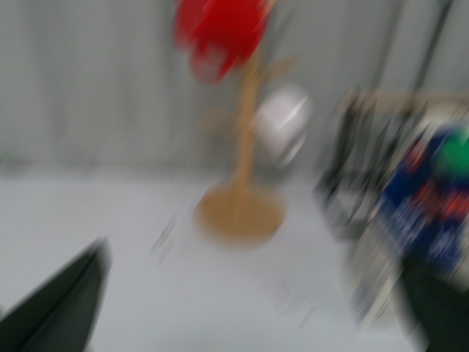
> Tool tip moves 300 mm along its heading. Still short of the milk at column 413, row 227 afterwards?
nope
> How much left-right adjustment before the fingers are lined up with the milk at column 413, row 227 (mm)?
right by 181
